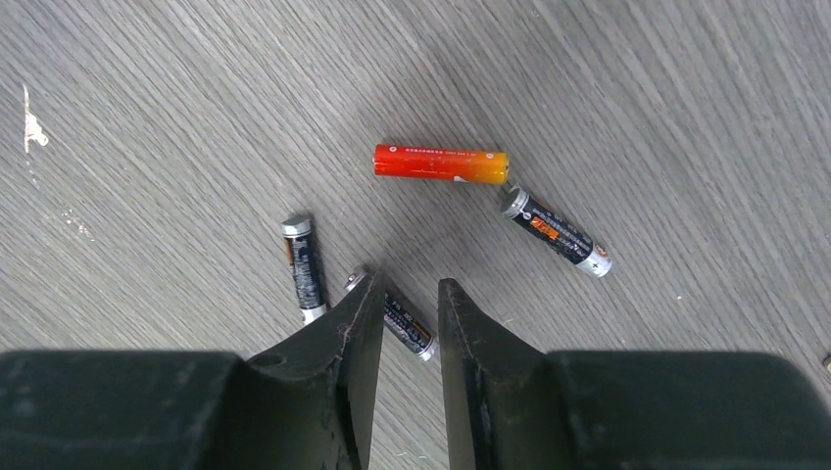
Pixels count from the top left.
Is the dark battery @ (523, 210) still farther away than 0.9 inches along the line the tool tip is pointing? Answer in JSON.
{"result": false}
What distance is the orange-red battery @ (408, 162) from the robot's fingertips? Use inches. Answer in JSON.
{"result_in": 1.7}
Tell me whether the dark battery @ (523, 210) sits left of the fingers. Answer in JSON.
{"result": false}
